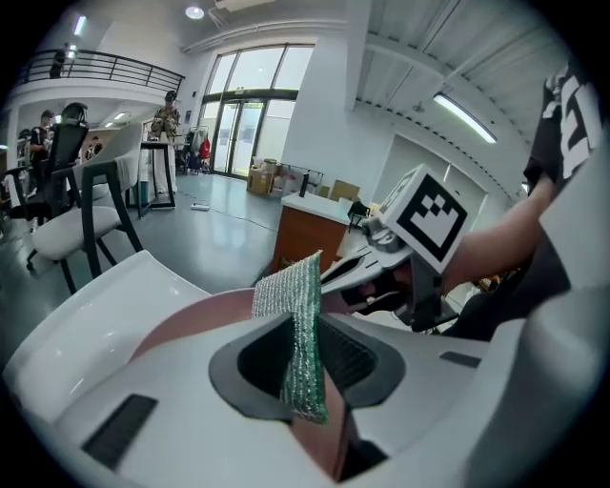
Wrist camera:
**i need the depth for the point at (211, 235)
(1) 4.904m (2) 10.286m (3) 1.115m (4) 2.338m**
(3)

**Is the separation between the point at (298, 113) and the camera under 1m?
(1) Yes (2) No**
(2)

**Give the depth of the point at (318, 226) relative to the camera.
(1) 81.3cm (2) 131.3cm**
(1)

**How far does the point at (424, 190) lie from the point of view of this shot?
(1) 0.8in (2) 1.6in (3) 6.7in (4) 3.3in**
(4)

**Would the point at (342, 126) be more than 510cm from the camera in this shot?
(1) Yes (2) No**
(2)

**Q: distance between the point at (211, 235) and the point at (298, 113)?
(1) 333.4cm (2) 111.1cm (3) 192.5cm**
(1)

